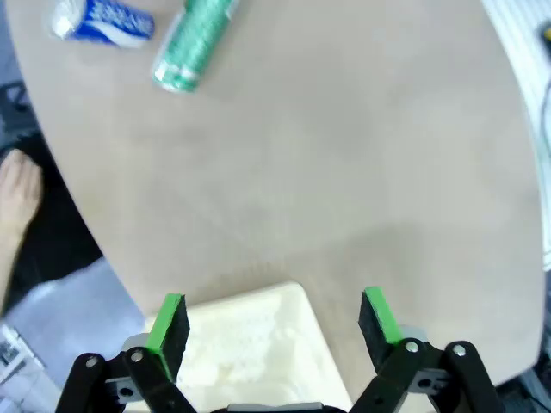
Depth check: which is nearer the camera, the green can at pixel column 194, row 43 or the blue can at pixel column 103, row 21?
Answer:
The blue can
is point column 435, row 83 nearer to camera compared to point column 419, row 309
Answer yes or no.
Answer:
Yes
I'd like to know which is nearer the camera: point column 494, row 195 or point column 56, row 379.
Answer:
Point column 494, row 195
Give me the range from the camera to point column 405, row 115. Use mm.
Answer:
Roughly 302 millimetres
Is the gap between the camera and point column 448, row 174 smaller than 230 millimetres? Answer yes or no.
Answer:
No
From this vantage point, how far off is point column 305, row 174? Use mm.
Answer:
Roughly 337 millimetres
